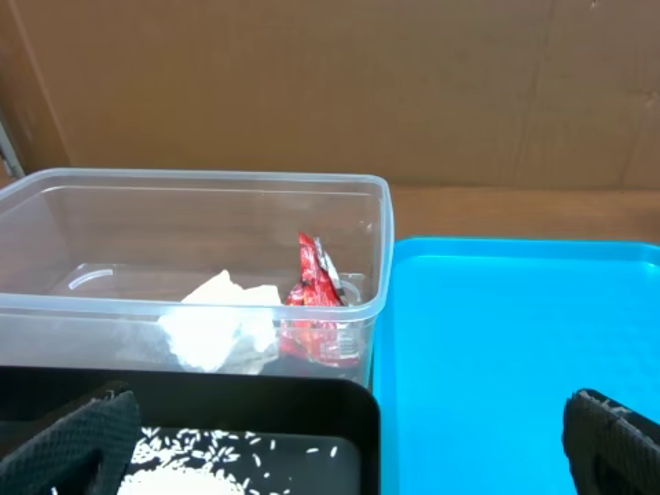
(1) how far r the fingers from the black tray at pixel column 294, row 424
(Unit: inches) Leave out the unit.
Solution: 7.8
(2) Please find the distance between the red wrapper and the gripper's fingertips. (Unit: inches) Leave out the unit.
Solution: 6.1
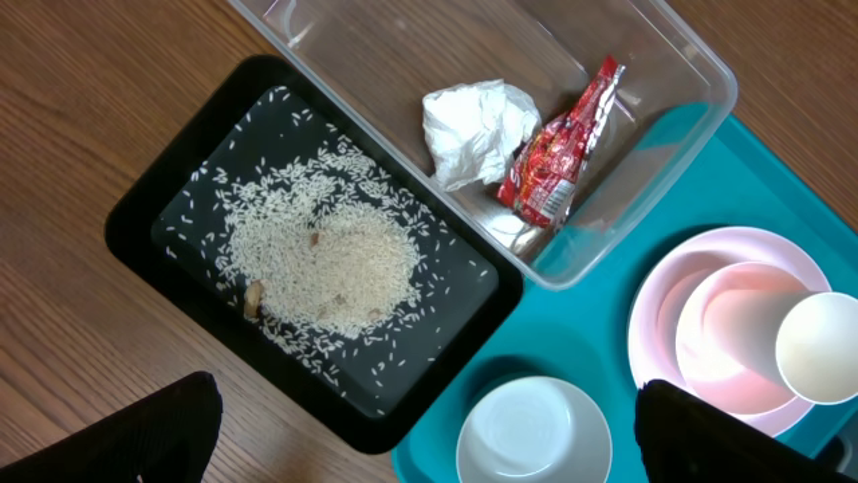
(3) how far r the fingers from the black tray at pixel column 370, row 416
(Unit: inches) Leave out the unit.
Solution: 11.7
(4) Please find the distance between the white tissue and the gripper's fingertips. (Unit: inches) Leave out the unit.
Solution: 9.9
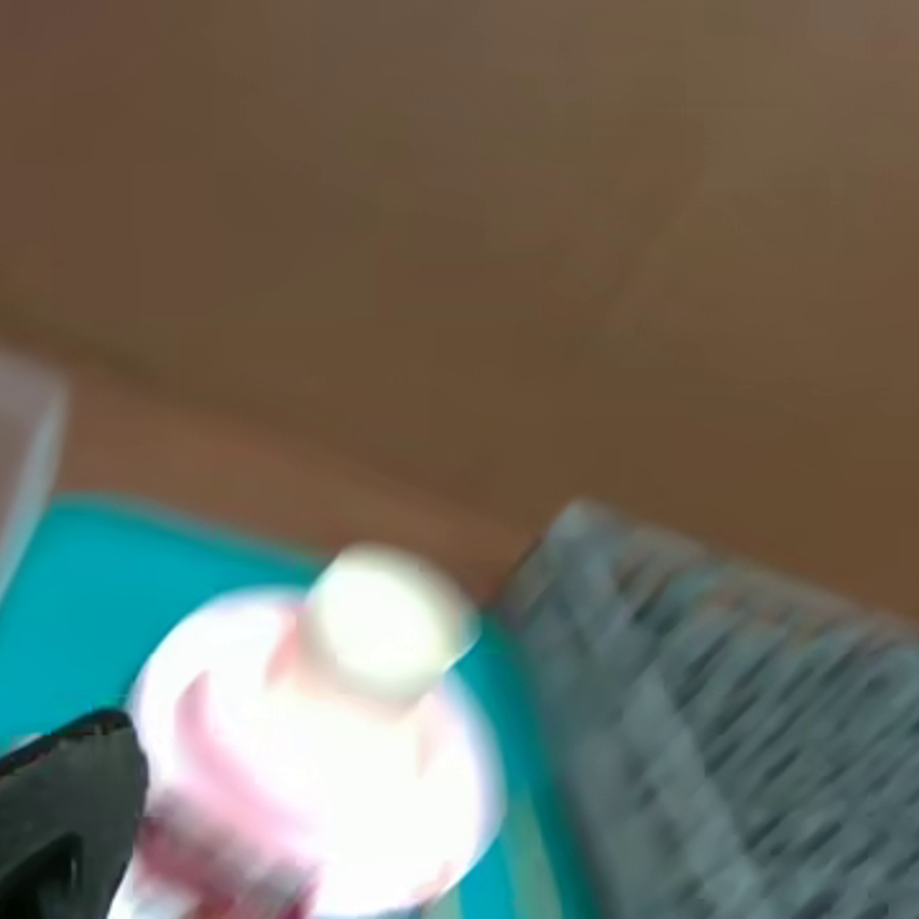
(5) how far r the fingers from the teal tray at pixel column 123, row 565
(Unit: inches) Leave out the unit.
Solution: 17.0
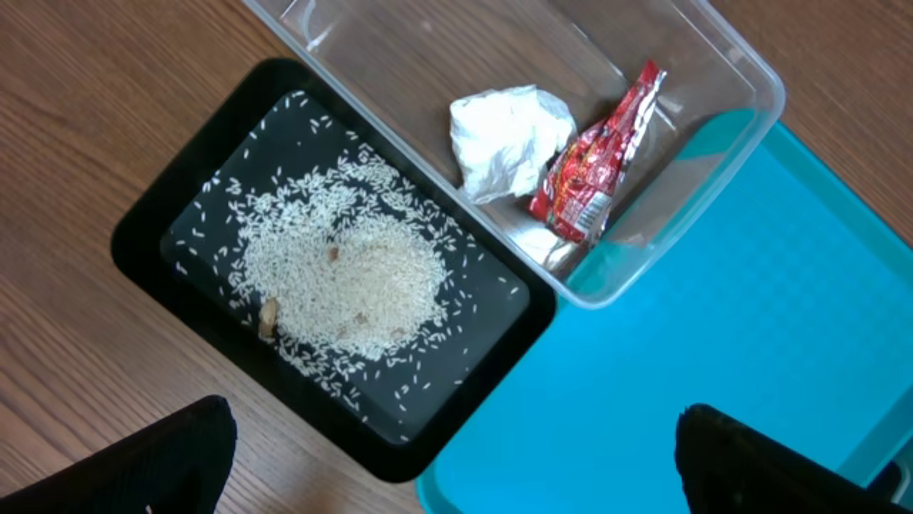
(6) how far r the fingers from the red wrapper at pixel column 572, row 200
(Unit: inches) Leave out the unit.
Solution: 10.6
